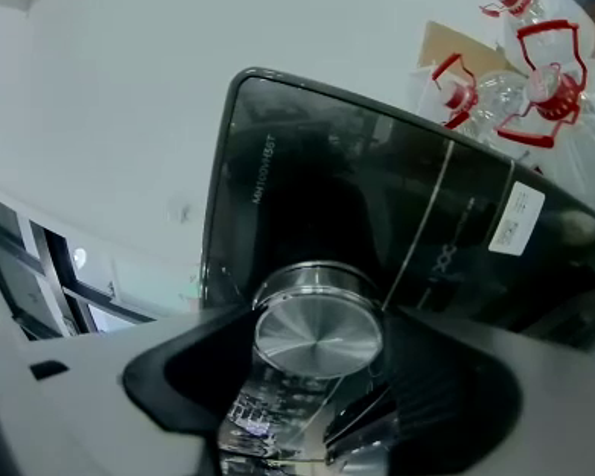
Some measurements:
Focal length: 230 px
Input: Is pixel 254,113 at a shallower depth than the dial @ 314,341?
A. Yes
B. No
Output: A.
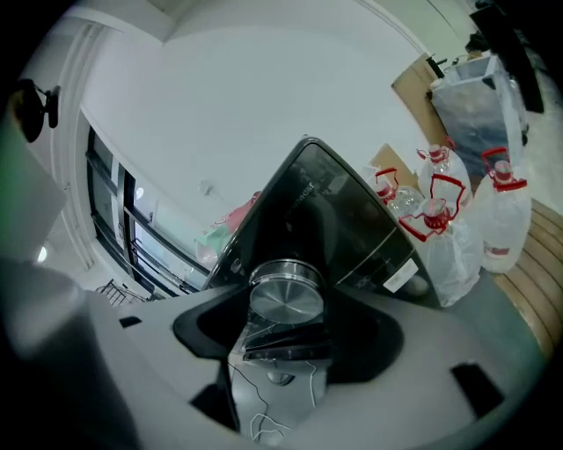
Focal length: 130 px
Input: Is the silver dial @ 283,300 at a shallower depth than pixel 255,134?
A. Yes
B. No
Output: A.
